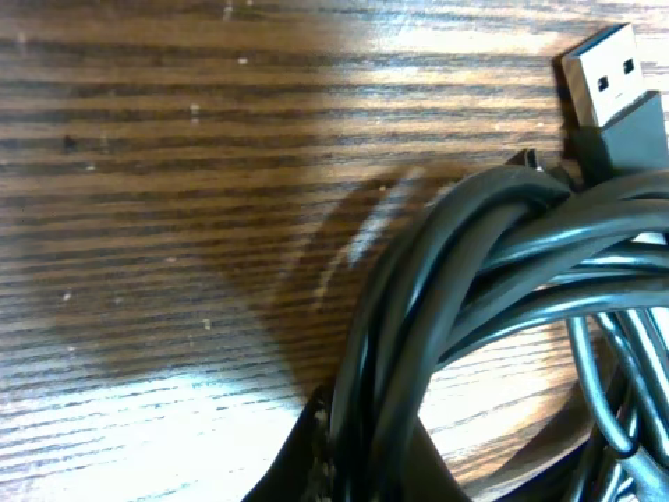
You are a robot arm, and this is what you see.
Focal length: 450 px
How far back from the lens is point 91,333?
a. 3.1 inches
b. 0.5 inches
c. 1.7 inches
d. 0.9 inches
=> a. 3.1 inches
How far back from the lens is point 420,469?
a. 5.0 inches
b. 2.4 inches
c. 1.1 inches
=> b. 2.4 inches
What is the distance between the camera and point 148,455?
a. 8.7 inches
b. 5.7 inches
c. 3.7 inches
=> c. 3.7 inches
